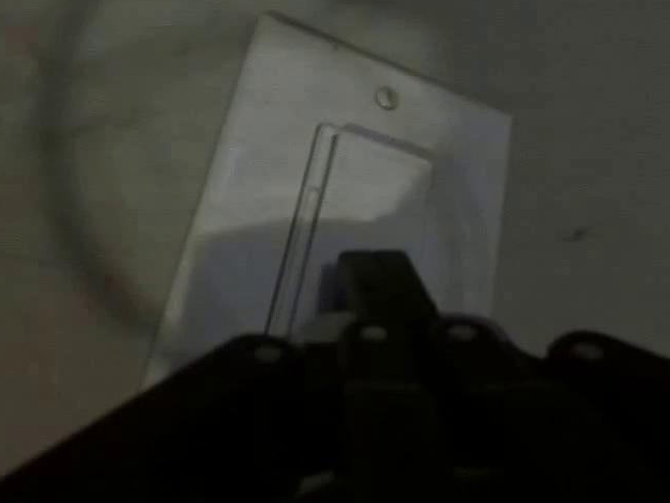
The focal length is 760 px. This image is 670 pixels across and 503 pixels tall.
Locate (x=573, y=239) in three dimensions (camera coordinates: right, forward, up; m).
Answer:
(0.072, 0.242, 0.004)

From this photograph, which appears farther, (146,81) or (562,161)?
(562,161)

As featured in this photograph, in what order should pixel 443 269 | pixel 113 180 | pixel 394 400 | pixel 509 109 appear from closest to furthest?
pixel 394 400
pixel 113 180
pixel 443 269
pixel 509 109

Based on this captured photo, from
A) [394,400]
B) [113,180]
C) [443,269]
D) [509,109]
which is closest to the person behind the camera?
[394,400]

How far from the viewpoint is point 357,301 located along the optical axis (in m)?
0.15

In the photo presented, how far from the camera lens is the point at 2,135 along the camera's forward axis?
6.94 inches

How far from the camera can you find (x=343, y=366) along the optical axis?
0.12 metres

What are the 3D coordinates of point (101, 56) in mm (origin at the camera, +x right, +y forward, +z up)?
(-61, 192, 51)

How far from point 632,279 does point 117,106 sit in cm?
16.4

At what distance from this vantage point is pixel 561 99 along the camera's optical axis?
255mm

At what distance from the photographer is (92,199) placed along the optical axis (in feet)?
0.60

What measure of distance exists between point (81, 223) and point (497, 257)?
119 millimetres

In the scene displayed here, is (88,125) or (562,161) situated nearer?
(88,125)

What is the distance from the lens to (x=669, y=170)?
10.45 inches

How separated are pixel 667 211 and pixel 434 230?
0.09 metres

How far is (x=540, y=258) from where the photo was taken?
0.24m

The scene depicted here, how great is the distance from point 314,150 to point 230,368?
0.11m

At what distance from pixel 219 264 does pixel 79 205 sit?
0.124 feet

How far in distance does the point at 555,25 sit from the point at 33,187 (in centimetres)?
17.8

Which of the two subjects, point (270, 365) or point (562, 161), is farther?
point (562, 161)

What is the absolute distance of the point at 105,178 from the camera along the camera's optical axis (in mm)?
185

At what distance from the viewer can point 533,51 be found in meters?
0.26

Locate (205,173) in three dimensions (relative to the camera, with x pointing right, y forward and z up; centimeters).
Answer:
(-3.4, 19.6, 2.1)
